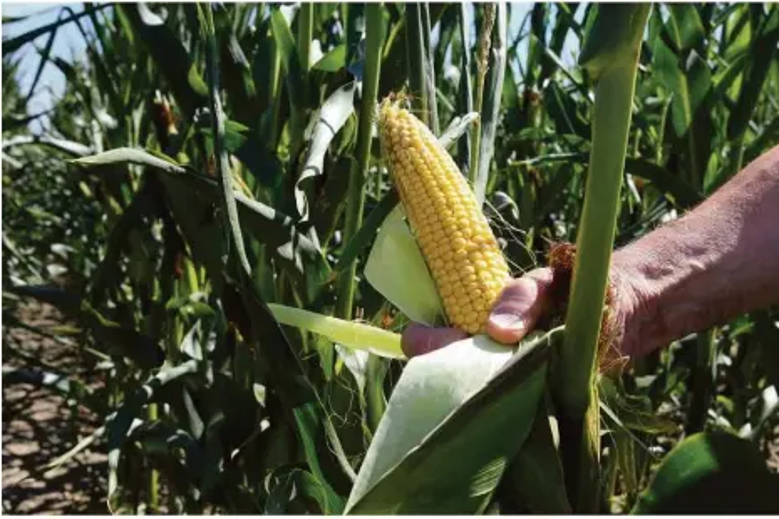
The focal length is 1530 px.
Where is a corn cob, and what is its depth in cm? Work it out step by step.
Position in the image: (443, 218)
Endpoints: (389, 97), (483, 330)
Span in the image = sqrt((483 - 389)^2 + (330 - 97)^2) = 251 px
Actual span: about 16.5 cm
Depth = focal length * actual span / span in the image = 1530 * 16.5 / 251 = 100.6 cm
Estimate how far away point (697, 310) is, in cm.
110.9
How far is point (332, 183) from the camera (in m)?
1.265
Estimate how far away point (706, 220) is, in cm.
111.1
